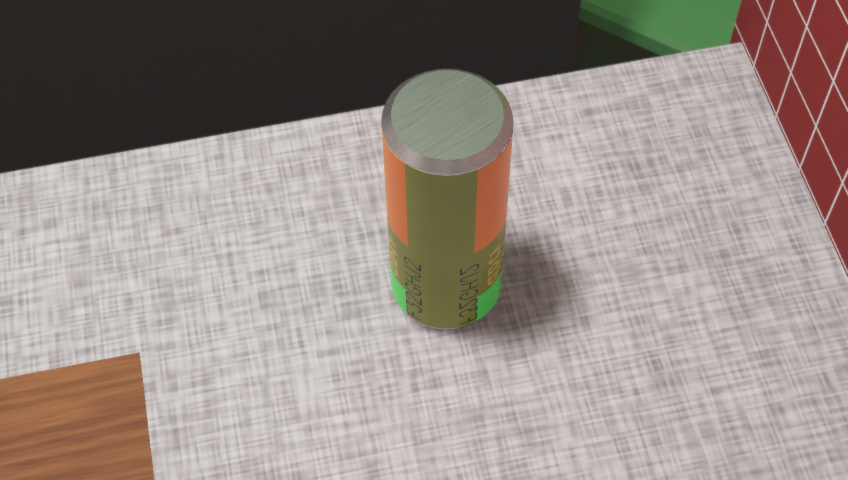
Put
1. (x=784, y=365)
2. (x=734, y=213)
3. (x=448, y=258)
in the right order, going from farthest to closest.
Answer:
(x=734, y=213), (x=784, y=365), (x=448, y=258)

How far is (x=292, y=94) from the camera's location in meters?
1.150

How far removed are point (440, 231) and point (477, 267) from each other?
38mm

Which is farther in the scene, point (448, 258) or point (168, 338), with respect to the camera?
point (168, 338)

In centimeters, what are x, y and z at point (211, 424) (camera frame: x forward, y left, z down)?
(61.0, 9.7, 8.4)

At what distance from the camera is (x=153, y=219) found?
67.1 cm

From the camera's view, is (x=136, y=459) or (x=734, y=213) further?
(x=734, y=213)

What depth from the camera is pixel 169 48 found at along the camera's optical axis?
3.512ft

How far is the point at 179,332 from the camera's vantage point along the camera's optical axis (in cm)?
63.6

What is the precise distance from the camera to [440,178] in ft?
1.729

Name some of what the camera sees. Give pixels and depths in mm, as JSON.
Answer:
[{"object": "can", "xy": [446, 195], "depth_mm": 537}]

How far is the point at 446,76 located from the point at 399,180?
47 mm

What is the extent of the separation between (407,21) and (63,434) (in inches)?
22.98

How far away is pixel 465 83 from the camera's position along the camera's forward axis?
0.544 meters

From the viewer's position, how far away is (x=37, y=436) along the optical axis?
1.992ft

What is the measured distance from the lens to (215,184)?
2.236ft

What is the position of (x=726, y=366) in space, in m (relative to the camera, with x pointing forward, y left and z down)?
(0.623, -0.140, 0.059)

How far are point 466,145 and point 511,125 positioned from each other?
0.022m
